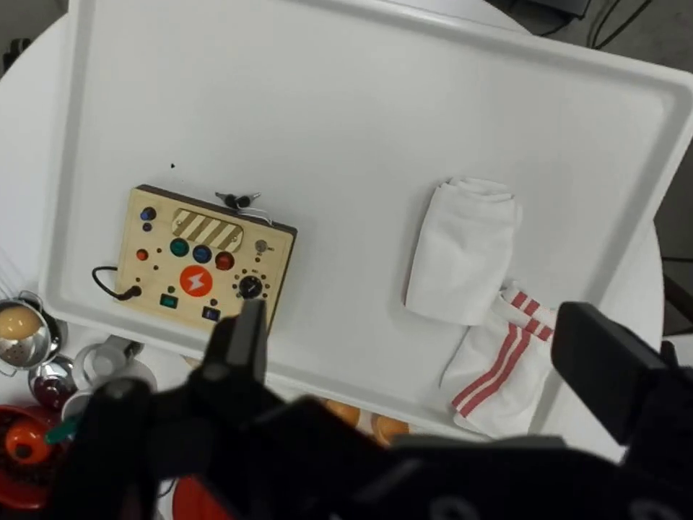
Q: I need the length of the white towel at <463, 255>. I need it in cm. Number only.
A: 15.8
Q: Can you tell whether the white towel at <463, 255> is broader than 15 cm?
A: no
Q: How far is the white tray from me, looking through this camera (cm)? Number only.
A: 57.9
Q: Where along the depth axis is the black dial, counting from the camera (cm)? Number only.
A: 61.5
